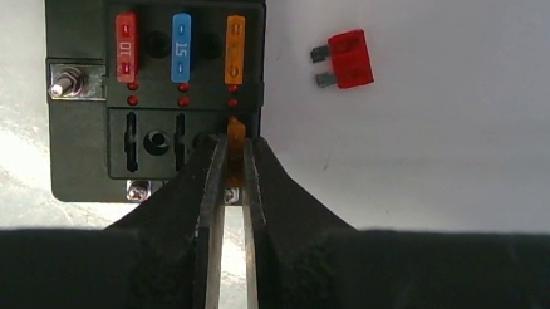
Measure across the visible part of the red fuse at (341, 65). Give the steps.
Actual size ≈ 1.9 cm
Opposite edges: (335, 35), (347, 88)
Apparent size = √((347 − 335)² + (88 − 35)²) = 54 px
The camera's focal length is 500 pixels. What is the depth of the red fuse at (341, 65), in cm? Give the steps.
Depth = focal length × actual size / apparent size = 500 × 1.9 / 54 = 17.6 cm
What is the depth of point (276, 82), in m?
0.17
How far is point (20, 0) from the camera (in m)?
0.16
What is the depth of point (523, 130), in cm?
18.0
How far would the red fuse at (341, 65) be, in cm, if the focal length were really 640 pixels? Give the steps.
Depth = focal length × actual size / apparent size = 640 × 1.9 / 54 = 22.5 cm
